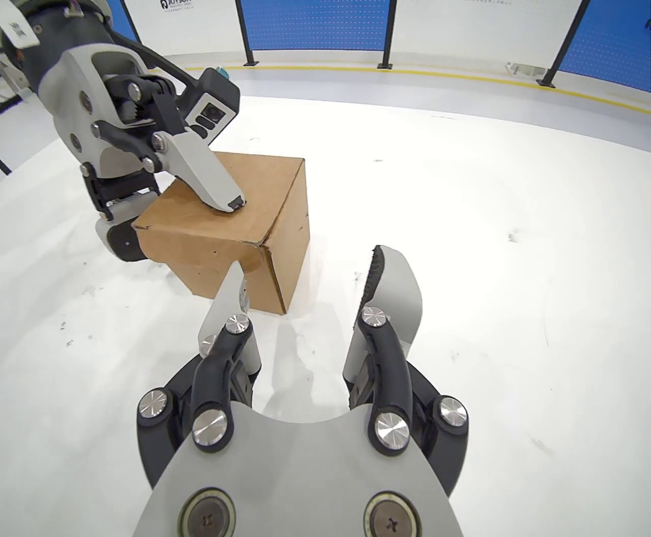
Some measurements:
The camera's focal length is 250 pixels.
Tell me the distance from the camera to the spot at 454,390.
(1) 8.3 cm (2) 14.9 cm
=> (2)
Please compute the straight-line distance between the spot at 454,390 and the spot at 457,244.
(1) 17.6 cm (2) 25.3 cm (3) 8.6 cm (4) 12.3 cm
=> (4)
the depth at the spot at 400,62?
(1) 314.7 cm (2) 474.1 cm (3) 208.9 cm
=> (3)
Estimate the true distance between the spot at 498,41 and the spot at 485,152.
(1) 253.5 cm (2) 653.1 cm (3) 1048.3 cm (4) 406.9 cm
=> (1)
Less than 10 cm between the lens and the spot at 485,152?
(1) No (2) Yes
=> (1)
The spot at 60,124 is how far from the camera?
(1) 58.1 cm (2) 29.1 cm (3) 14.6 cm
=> (3)
